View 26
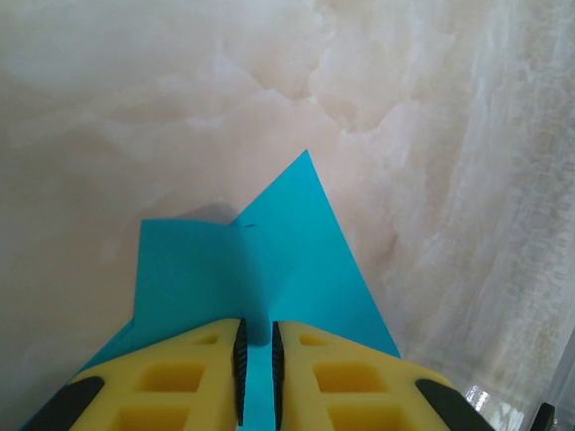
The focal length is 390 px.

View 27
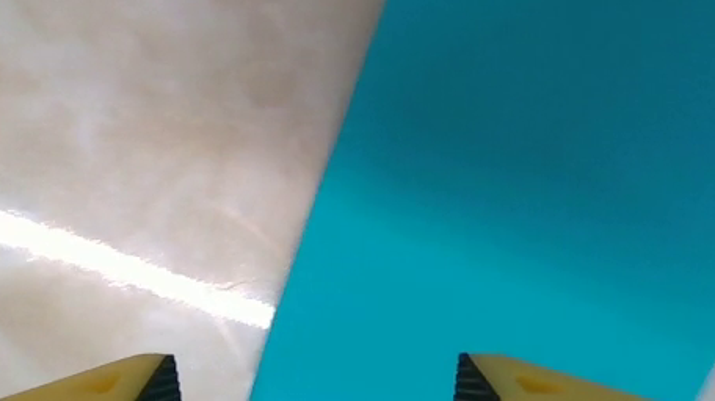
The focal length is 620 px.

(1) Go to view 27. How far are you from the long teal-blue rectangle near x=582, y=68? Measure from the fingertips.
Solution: 9.7 cm
